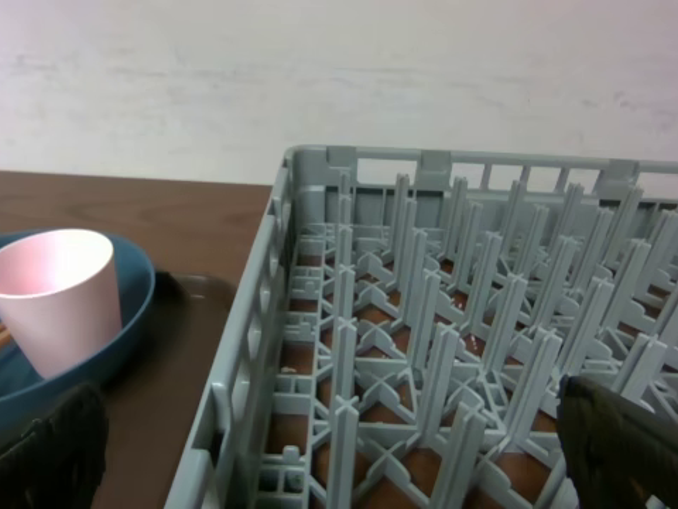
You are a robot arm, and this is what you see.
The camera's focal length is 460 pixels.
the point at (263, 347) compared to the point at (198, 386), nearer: The point at (263, 347)
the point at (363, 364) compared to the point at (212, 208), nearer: The point at (363, 364)
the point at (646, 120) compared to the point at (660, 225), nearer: The point at (660, 225)
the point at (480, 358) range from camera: 35cm
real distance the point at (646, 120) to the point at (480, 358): 40cm
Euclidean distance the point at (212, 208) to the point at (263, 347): 31cm
